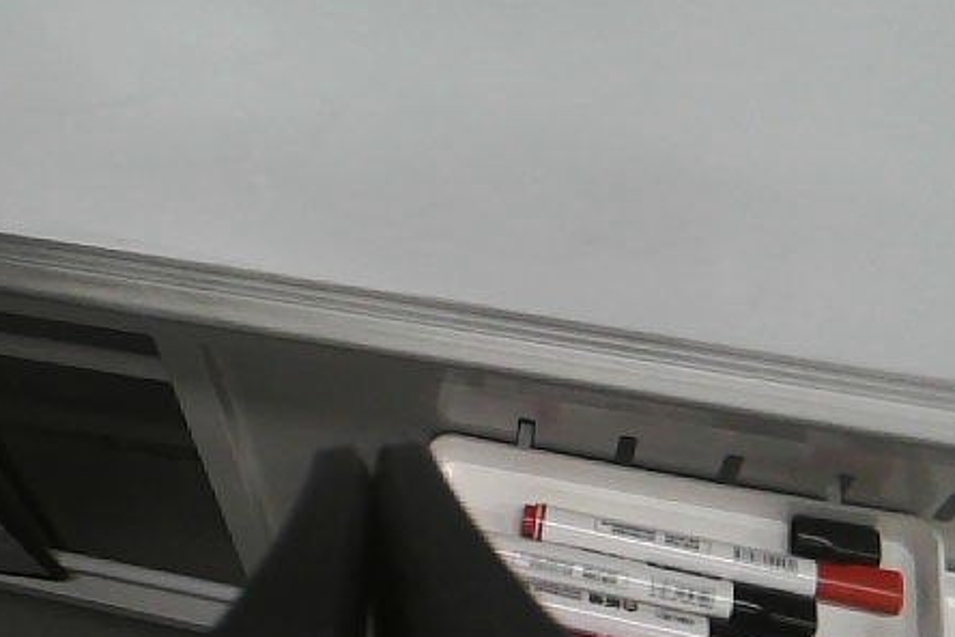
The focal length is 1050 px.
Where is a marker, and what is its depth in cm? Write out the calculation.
Position in the image: (872, 588)
Edge pixels: (523, 522), (901, 594)
Span in the image = sqrt((901 - 523)^2 + (594 - 522)^2) = 385 px
True span: about 14.2 cm
Depth = focal length * true span / span in the image = 1050 * 14.2 / 385 = 38.7 cm
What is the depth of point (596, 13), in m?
0.275
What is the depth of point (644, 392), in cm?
30.4
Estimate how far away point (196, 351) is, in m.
0.418
